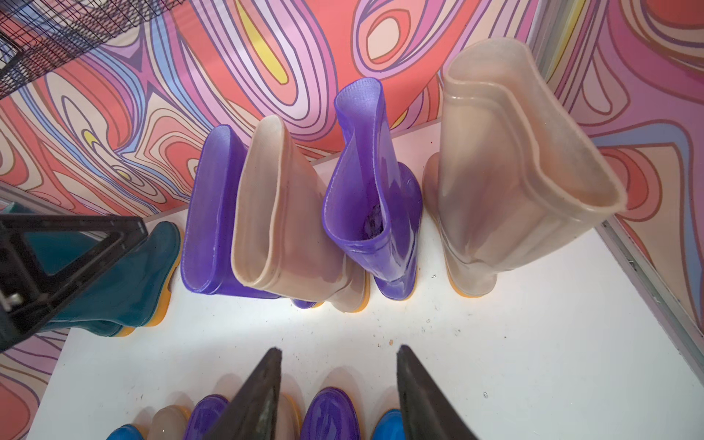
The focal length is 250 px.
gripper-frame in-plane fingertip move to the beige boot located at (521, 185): Right by 11.7cm, then up by 3.5cm
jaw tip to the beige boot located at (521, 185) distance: 15.1cm
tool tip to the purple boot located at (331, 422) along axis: 11.0cm
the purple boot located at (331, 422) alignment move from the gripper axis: Left by 1.2cm, then down by 26.5cm
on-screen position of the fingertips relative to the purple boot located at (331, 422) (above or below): Above
